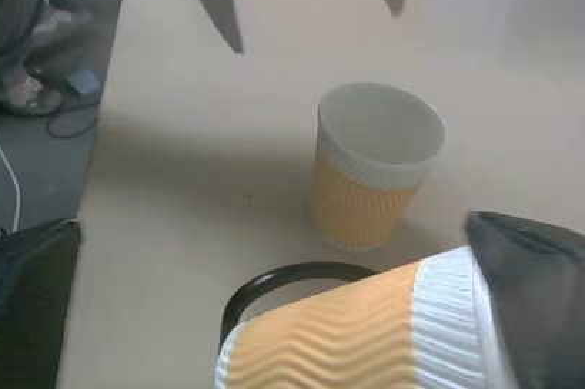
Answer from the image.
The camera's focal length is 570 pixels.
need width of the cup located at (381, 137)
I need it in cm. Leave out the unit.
5.9

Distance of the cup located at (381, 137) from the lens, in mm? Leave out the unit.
333

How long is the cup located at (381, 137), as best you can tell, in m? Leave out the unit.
0.100

